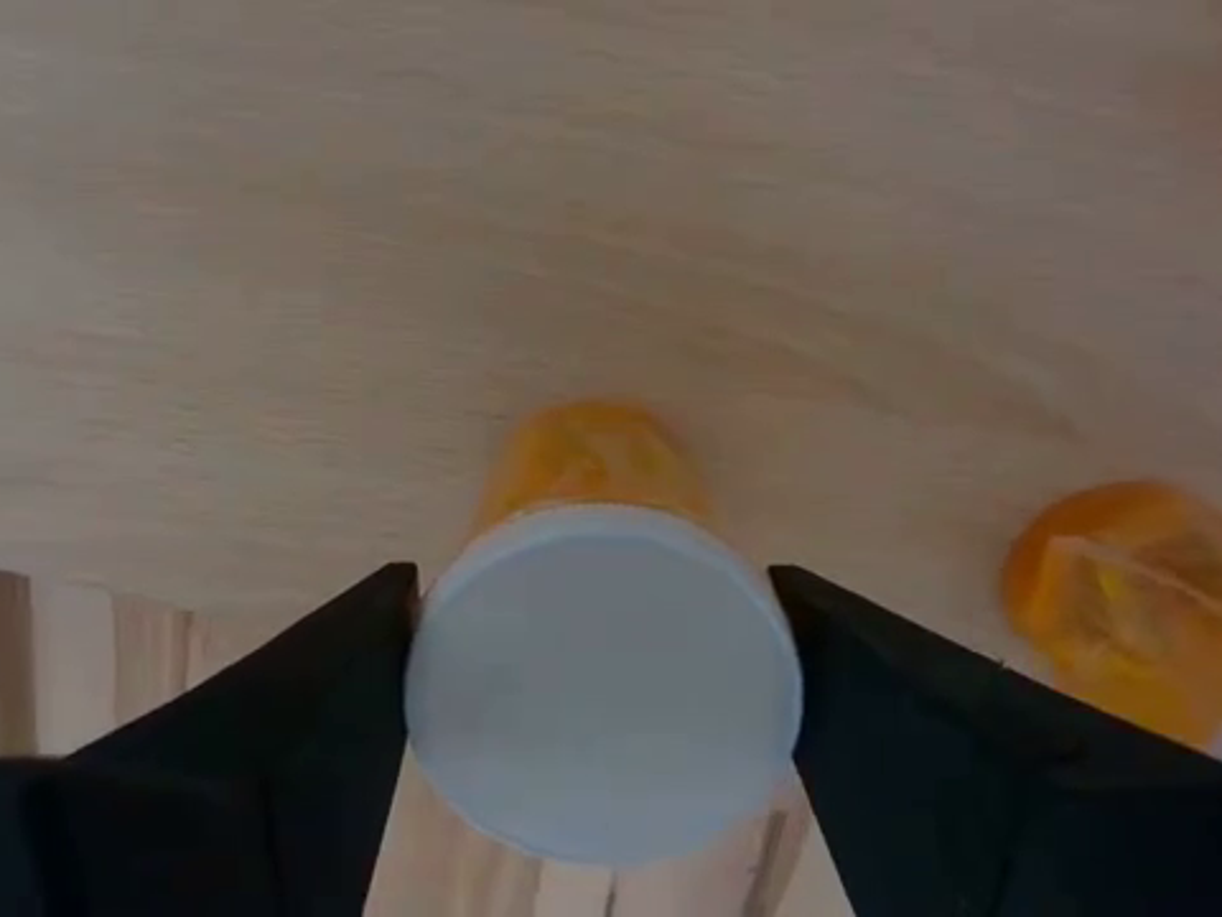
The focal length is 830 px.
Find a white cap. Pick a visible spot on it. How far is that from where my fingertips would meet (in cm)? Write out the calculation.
Where the fingertips would meet: pixel (606, 609), depth ≈ 11.0 cm
White cap: pixel (607, 671), depth ≈ 8.8 cm
Ahead = object depth - fingertip depth = 8.8 - 11.0 = -2.2 cm
Right of the fingertips ≈ -0.2 cm
Down from the fingertips ≈ 0.3 cm
Distance = √(ahead² + right² + down²) = √((-2.2)² + (-0.2)² + 0.3²) = 2.2 cm
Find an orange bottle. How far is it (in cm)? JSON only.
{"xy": [1172, 602], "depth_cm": 13.8}
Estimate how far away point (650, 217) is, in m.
0.142
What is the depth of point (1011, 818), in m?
0.062
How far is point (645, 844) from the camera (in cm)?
9.2
